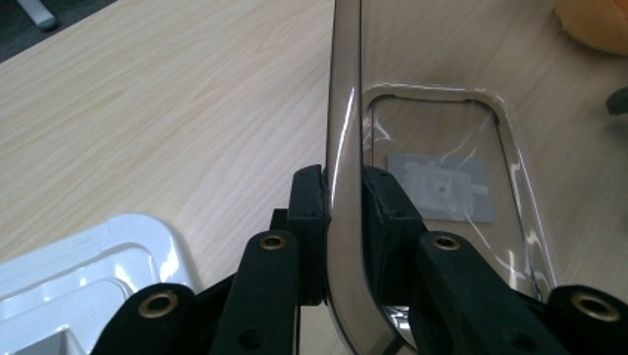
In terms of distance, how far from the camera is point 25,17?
51.58 inches

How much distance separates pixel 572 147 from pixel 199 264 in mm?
290

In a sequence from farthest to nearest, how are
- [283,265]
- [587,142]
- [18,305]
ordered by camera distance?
1. [587,142]
2. [18,305]
3. [283,265]

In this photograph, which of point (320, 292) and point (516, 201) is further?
point (516, 201)

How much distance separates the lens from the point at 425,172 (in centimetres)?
23.8

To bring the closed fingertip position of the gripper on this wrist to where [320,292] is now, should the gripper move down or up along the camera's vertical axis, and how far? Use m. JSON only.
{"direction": "down", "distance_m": 0.021}

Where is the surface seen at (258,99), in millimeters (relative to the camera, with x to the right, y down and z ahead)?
(-47, -66, 272)

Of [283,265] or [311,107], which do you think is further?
[311,107]

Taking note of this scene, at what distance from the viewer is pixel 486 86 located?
0.278 m

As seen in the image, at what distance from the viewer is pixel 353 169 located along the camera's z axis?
3.42 inches

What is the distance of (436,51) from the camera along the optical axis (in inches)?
11.75

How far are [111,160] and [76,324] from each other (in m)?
0.116

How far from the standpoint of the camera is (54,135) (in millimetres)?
255

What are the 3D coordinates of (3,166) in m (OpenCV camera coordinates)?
(-0.235, -0.009, 0.242)

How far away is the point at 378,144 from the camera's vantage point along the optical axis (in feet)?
0.819

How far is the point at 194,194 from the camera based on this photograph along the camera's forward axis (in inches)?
9.07

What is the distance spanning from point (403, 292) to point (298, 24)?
0.300 meters

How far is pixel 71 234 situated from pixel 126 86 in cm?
13.4

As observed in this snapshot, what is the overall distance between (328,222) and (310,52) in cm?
25.1

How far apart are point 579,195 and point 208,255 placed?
10.38 inches

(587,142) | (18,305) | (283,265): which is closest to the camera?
(283,265)

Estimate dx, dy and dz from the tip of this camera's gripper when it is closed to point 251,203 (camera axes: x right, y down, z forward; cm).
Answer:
(-5.4, 1.1, 11.4)

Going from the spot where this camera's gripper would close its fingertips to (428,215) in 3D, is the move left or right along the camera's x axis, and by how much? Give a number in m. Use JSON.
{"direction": "right", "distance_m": 0.070}

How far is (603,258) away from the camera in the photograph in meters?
0.209

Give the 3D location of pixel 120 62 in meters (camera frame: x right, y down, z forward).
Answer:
(-0.178, -0.106, 0.293)

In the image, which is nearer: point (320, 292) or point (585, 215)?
point (320, 292)

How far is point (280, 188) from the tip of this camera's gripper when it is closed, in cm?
12.4
